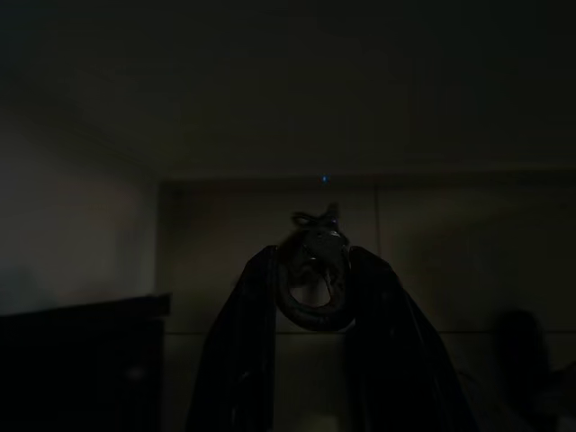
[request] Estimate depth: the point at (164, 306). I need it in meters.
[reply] Depth: 0.623 meters.
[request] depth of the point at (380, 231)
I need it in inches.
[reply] Close to 25.9 inches.
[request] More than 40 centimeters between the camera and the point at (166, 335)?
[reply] yes
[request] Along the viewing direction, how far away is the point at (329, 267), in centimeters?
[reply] The point at (329, 267) sits about 10.6 centimeters away.
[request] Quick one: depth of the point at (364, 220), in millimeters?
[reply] I'd estimate 660 millimeters.
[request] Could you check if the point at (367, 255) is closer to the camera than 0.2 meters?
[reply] yes
